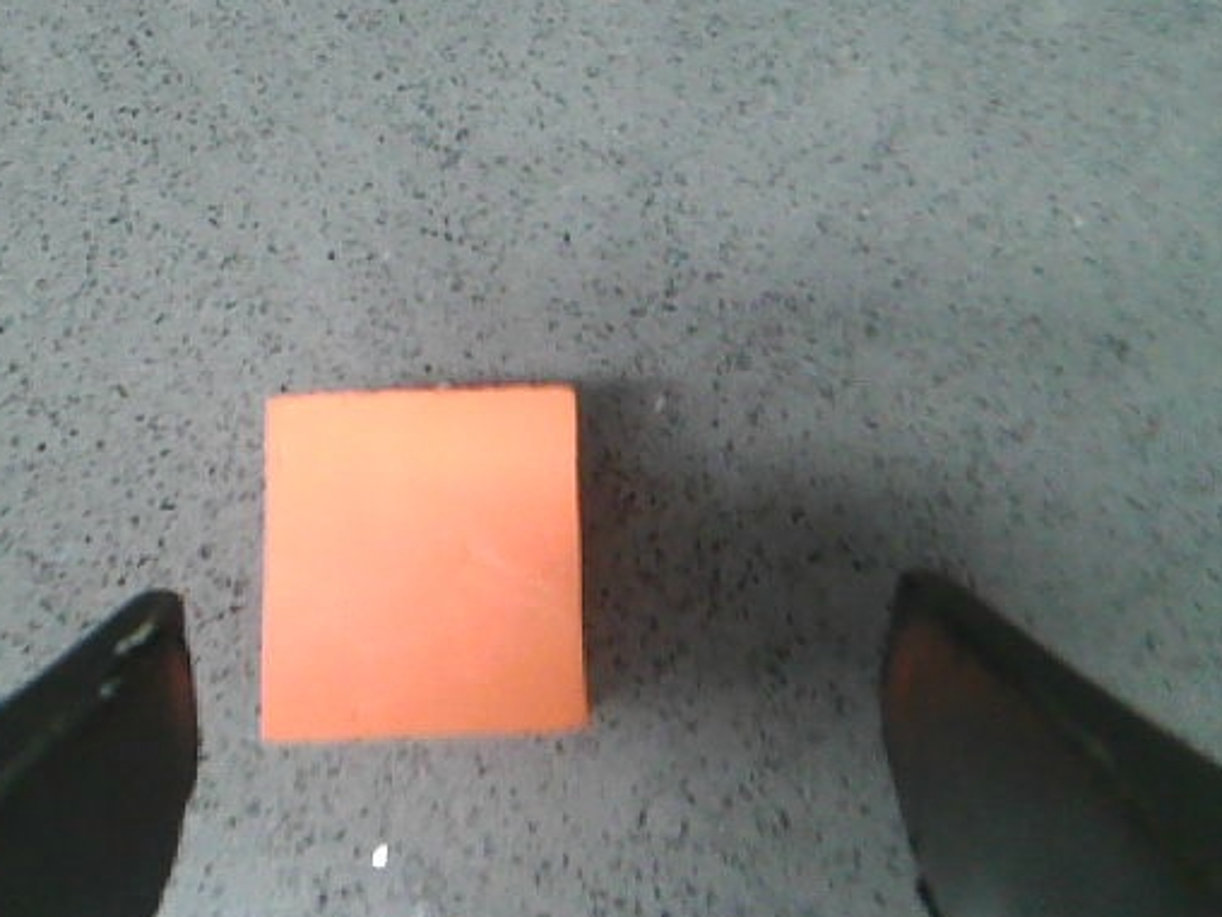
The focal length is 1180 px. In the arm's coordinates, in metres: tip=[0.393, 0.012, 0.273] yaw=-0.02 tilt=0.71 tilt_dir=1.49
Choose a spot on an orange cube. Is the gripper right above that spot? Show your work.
Orange cube: pixel (424, 513)
Going straight down, the gripper lands at: (538, 720)
Offset right in the picture ≈ -0.021 m
Offset up in the picture ≈ 0.037 m
Picture right, in the arm's axes = (cos(yaw), sin(yaw)) = (cos(-0.02), sin(-0.02)) = (1.000, -0.020)
Picture up, in the arm's axes = (-sin(yaw), cos(yaw)) = (0.020, 1.000)
Move = offset right × picture right + offset up × picture up = -0.021 × (1.000, -0.020) + 0.037 × (0.020, 1.000) = (-0.020, 0.037) m
Target = tip + move = (0.393, 0.012) + (-0.020, 0.037) = (0.373, 0.049) m
Length of the move = √((-0.020)² + 0.037²) = 0.042 m
Lined up (within 0.02 m)? 0.042 ≥ 0.02, so no
